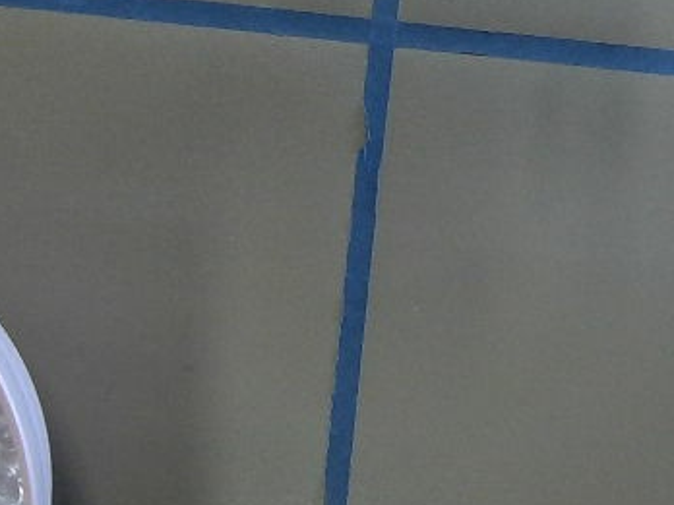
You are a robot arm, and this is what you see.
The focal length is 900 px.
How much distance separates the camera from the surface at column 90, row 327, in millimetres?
358

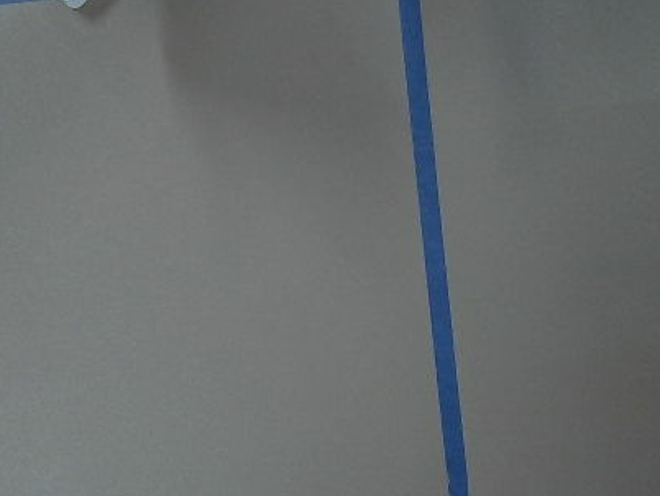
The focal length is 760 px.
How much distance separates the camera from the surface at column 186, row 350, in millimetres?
365

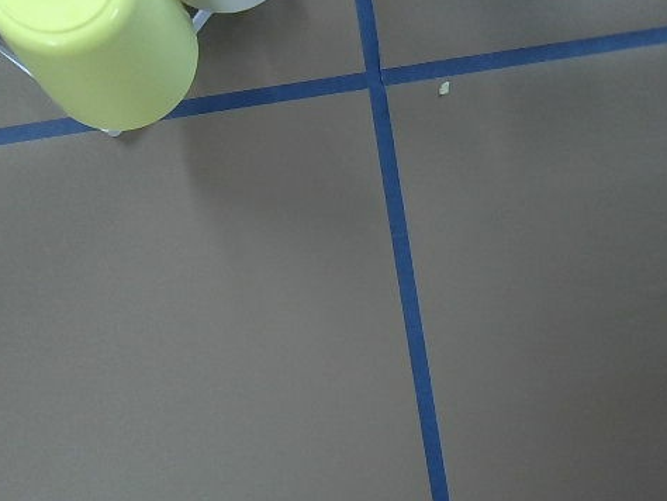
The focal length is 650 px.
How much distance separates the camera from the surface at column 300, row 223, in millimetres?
387

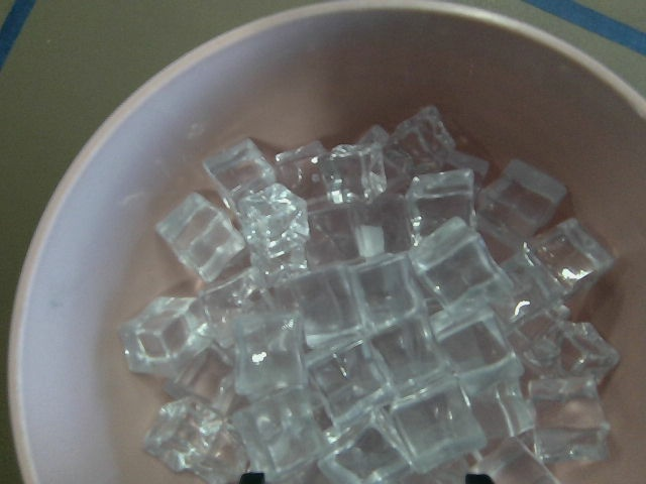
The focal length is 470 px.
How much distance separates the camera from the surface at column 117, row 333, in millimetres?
169

